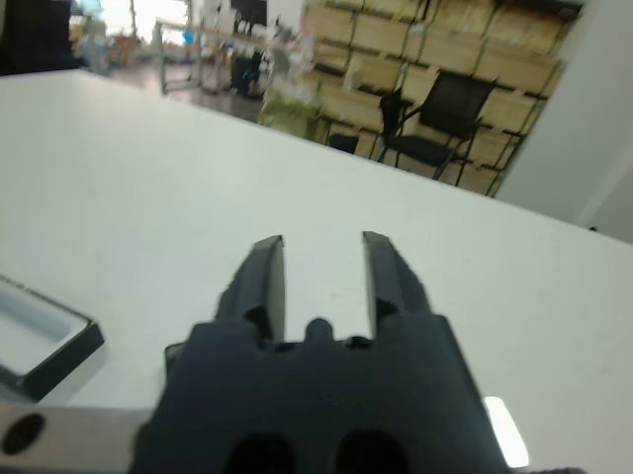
What's the distance to the surface at <396, 395> from the camera position?
~0.050 metres
Need the closer of the surface at <541, 274> and the surface at <63, 62> to the camera.
The surface at <541, 274>
From the camera's point of view, is the surface at <163, 239> more than 0.12 metres away? Return a boolean.
True
